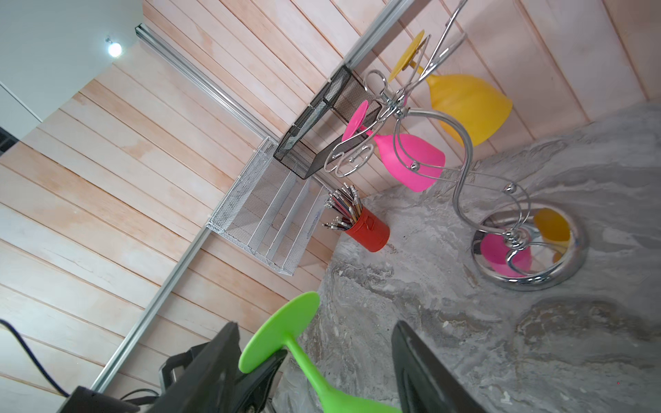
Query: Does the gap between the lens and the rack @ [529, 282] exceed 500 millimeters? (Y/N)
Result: N
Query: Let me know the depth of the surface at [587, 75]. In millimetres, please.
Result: 383 millimeters
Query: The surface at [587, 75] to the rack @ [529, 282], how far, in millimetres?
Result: 339 millimeters
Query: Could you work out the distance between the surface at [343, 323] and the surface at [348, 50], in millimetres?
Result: 647 millimeters
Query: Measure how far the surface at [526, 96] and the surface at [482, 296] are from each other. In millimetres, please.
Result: 366 millimeters
